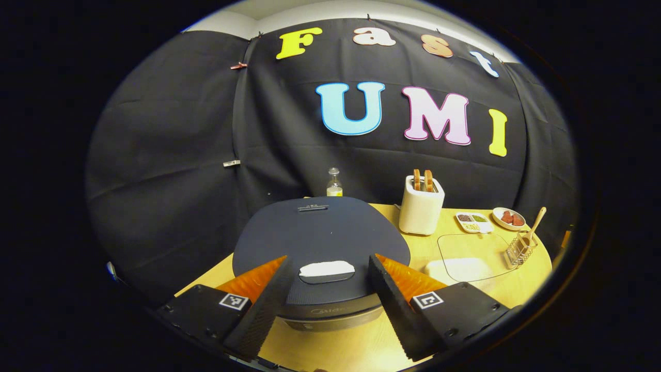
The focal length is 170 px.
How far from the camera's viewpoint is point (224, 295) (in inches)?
2.43

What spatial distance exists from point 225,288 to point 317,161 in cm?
75.2

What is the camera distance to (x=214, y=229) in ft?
2.253

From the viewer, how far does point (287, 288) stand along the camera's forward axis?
0.369 feet

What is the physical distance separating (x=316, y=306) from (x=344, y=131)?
0.756 metres

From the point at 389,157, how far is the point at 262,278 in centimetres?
73.7

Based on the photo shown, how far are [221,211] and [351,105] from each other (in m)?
0.901

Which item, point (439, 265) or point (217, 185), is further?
point (217, 185)

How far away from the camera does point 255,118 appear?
0.786 meters

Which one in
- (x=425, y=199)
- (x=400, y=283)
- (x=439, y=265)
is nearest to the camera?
(x=400, y=283)

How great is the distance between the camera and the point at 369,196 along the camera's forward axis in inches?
31.70

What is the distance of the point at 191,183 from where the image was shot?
0.568 metres

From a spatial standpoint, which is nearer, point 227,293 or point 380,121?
point 227,293

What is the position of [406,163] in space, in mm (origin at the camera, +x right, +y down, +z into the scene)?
(354, -136, 700)

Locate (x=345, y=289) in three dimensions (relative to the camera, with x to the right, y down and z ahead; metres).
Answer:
(0.014, 0.102, 0.121)

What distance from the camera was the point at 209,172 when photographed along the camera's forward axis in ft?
2.173

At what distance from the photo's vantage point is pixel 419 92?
560mm

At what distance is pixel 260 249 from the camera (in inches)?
6.86

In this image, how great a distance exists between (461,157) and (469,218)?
340 mm

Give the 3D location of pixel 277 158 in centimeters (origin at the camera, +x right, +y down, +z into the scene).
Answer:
(-28.2, -18.3, 82.9)

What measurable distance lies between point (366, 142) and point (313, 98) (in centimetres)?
36.5

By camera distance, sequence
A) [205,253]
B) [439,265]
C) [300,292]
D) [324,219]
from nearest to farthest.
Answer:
[300,292], [324,219], [439,265], [205,253]

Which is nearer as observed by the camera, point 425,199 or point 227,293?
point 227,293
